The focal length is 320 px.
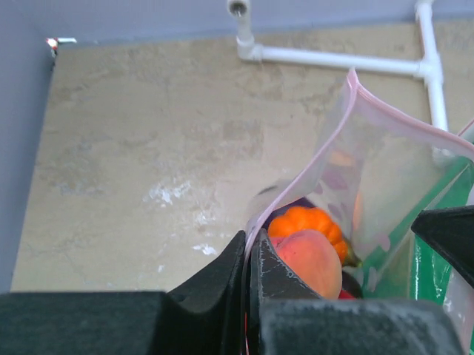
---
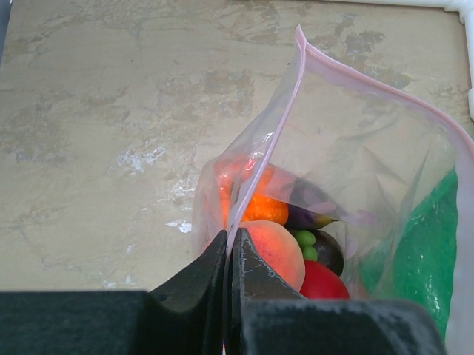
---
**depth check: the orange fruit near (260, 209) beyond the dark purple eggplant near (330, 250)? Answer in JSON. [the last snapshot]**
{"value": false}

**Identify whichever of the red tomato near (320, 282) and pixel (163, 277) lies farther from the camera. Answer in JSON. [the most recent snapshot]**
{"value": "pixel (163, 277)"}

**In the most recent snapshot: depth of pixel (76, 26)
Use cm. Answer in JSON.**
{"value_cm": 53.4}

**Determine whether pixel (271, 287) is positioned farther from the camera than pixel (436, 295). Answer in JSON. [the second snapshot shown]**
{"value": false}

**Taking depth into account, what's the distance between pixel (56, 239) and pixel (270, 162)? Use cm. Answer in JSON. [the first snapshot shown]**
{"value_cm": 35.7}

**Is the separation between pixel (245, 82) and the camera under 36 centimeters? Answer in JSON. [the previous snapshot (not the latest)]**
{"value": false}

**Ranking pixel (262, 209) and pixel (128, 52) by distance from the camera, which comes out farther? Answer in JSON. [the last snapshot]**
{"value": "pixel (128, 52)"}

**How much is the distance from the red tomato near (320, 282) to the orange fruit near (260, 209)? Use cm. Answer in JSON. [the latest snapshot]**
{"value_cm": 5.6}

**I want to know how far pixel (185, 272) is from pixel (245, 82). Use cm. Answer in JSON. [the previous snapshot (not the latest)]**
{"value_cm": 36.4}

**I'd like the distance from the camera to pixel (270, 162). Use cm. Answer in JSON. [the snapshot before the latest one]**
{"value_cm": 54.2}

